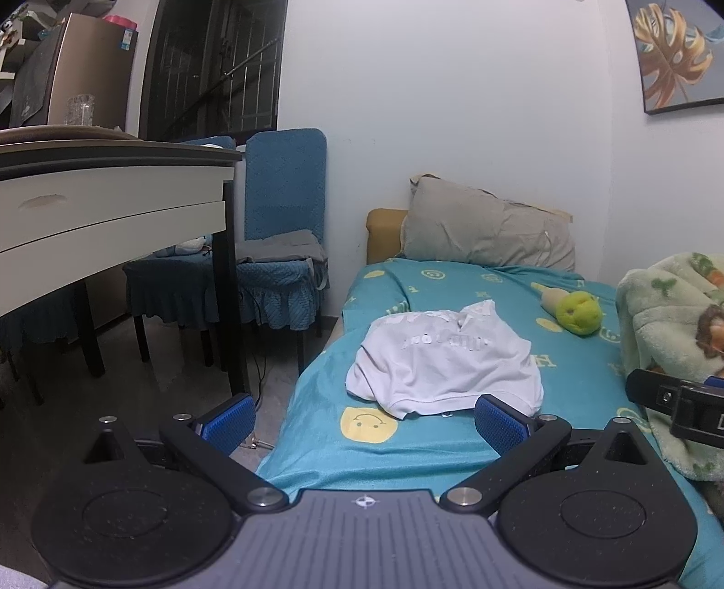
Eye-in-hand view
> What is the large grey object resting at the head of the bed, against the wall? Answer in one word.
Pillow
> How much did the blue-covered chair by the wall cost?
I can't tell the chair's price from the photo.
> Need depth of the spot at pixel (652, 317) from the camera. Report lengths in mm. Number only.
377
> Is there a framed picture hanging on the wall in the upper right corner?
Yes, there is.
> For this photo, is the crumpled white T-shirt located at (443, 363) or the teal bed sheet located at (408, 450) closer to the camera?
teal bed sheet
